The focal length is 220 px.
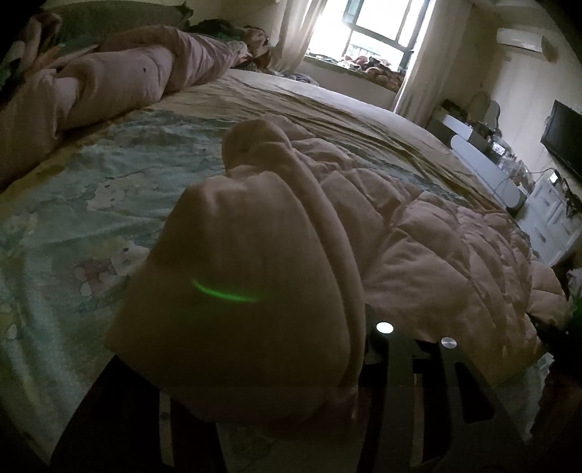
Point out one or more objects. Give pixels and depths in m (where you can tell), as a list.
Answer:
- tan cover [315,112]: 0.728 m
- TV [563,134]
- rolled pink duvet [120,80]
- pale pink quilted coat [436,237]
- window [367,28]
- green cartoon-print sheet [73,203]

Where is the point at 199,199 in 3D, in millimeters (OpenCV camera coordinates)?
(-30, -11, 69)

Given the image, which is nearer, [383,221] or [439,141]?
[383,221]

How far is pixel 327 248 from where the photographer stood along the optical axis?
3.00 inches

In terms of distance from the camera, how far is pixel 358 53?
7.638 feet

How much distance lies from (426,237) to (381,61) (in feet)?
9.828

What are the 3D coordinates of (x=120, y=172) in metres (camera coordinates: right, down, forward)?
(-0.282, -0.099, 0.284)

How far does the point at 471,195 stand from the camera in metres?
0.566

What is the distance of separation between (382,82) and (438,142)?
4.977 feet

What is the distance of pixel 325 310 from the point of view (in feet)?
0.211

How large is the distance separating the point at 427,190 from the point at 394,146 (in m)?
0.228

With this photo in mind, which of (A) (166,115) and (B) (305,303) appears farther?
(A) (166,115)

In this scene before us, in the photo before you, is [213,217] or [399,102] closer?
[213,217]

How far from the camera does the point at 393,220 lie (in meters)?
0.176

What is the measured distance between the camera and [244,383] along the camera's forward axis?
50mm

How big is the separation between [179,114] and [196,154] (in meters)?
0.242

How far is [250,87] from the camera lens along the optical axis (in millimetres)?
864

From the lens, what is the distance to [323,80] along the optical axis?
218.5 cm
